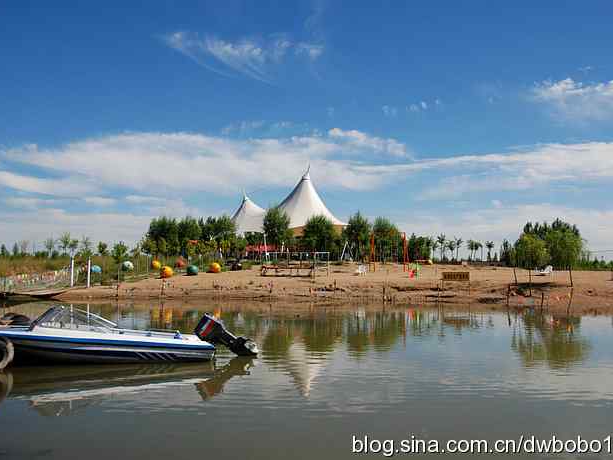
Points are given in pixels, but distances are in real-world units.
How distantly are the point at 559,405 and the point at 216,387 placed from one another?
7.15m

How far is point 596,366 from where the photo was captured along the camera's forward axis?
15.2 meters

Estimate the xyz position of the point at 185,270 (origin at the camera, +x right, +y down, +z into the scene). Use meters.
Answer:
(-10.73, 3.60, 50.37)

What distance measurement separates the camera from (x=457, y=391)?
12129 mm

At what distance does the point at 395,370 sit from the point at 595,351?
7.51m

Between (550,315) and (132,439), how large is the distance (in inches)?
977

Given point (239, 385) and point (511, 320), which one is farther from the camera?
point (511, 320)

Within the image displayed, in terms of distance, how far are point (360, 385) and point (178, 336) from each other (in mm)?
5224

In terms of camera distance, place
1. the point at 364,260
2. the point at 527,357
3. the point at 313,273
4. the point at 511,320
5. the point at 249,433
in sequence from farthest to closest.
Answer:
1. the point at 364,260
2. the point at 313,273
3. the point at 511,320
4. the point at 527,357
5. the point at 249,433

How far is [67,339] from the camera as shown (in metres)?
14.1

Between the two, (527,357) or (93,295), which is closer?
(527,357)

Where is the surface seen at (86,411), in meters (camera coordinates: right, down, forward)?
(-4.11, 3.39, 10.63)

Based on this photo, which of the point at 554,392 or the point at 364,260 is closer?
the point at 554,392

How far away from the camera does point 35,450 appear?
8.48m

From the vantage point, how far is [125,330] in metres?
15.0

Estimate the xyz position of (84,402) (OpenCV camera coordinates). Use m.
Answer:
(-4.40, 3.42, 11.28)

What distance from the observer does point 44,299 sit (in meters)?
35.0

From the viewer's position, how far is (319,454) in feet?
27.4

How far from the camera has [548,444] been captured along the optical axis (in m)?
8.94

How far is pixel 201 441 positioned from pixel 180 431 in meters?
0.64

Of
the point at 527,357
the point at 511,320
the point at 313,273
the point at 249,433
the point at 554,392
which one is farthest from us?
the point at 313,273

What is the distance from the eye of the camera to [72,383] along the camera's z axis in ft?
42.2

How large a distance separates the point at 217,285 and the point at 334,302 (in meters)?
8.45
